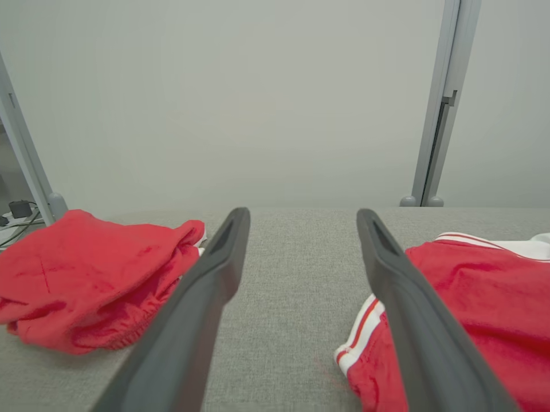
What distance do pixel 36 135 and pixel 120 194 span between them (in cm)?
24.1

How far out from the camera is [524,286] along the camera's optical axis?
7.71 inches

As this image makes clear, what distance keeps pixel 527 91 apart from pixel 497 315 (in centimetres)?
61.7

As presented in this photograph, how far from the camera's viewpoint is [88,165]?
78.4 centimetres

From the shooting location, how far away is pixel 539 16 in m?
0.463

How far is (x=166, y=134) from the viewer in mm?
709

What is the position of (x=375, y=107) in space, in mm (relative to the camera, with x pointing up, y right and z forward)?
(223, 227, 603)

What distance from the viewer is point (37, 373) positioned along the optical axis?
8.84 inches

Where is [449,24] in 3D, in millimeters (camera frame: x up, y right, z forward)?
(367, 350, 506)

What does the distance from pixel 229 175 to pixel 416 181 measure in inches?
18.85

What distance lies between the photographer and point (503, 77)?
0.526 m

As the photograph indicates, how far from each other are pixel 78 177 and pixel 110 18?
0.416 m

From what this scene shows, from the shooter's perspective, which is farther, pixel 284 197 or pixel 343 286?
pixel 284 197

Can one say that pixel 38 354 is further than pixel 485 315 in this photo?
Yes

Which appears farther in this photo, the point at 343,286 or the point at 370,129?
the point at 370,129

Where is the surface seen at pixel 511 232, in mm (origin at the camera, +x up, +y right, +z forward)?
(-34, 302, 319)

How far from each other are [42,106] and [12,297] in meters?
0.671

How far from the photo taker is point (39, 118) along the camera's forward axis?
2.420 feet

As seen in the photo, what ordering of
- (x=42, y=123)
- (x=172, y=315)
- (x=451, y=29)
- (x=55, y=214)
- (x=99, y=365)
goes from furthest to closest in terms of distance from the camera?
1. (x=55, y=214)
2. (x=42, y=123)
3. (x=451, y=29)
4. (x=99, y=365)
5. (x=172, y=315)

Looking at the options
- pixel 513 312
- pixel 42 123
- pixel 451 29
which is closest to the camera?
pixel 513 312

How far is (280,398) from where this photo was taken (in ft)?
0.610

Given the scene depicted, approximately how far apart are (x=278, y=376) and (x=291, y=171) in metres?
0.551

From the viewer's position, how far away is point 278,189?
0.738 meters
